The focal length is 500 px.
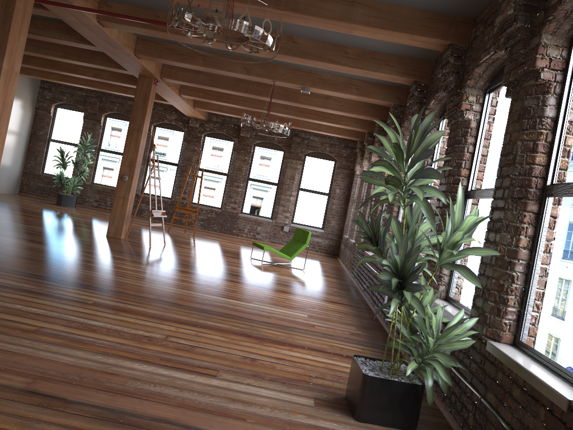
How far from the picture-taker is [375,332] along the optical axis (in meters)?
5.79

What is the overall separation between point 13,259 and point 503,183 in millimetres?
5410

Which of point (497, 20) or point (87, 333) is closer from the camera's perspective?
point (497, 20)

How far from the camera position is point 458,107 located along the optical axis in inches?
186

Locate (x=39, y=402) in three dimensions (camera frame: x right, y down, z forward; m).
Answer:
(-1.32, 1.13, 2.66)

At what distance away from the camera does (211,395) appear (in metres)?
3.17

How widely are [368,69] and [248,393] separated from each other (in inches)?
171

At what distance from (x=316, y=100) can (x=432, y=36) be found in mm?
4517

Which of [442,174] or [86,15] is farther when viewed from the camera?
[86,15]

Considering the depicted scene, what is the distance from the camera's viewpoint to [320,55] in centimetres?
630

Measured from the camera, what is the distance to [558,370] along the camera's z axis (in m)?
2.63

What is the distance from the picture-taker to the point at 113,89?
40.4ft

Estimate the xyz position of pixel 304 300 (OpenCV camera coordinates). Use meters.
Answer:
(0.25, 1.51, 6.90)

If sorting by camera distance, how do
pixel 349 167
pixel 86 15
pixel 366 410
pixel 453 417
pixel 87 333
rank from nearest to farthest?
pixel 366 410 < pixel 453 417 < pixel 87 333 < pixel 86 15 < pixel 349 167

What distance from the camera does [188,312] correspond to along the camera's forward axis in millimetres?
5054

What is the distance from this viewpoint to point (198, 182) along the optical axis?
1428cm

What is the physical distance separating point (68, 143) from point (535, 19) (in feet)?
44.8

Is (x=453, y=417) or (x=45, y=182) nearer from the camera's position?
(x=453, y=417)

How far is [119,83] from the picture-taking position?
10925mm

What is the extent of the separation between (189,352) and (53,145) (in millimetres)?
12402

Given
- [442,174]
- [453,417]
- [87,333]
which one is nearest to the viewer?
[453,417]

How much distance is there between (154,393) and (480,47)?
12.6 ft

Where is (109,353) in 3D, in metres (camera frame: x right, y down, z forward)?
(-1.26, 1.15, 3.54)
